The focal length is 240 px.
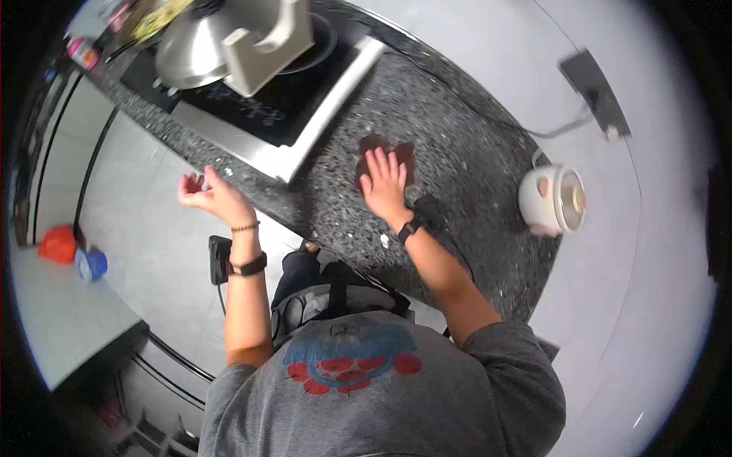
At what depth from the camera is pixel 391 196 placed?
48.7 centimetres

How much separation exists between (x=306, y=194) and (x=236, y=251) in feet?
0.792

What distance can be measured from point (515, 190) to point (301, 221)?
64.5cm

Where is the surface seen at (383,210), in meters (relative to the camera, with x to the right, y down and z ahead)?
(0.037, -0.026, 0.480)

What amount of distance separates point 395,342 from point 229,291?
0.792 ft

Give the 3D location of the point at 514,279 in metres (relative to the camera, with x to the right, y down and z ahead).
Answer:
(0.495, 0.185, 0.645)

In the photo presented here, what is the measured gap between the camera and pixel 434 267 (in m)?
0.415

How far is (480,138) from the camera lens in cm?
60.2

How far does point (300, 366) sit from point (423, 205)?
1.184 feet

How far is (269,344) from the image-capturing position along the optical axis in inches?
11.66

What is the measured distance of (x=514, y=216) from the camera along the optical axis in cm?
64.0

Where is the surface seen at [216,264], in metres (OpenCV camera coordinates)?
(-0.221, 0.061, 0.295)

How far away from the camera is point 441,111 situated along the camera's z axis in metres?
0.571

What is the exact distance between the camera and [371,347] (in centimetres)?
22.4

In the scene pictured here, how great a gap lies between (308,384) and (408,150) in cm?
52.1

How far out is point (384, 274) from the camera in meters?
0.546

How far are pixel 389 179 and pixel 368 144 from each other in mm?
101

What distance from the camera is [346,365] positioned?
0.197 m
